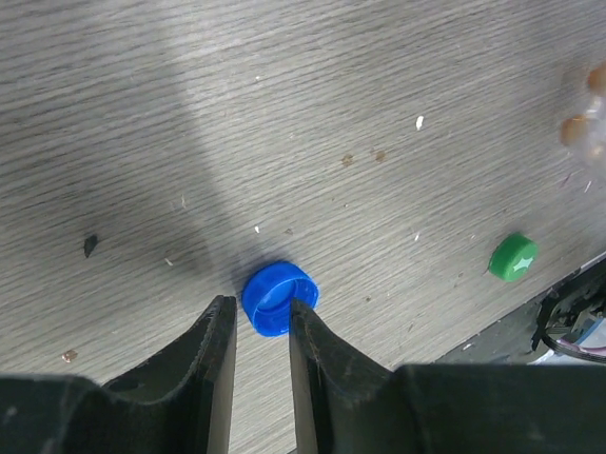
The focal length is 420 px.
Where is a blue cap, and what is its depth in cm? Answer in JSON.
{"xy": [268, 294], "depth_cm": 15.9}
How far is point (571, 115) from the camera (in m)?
0.221
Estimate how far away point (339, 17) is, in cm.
12.8
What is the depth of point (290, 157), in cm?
14.6
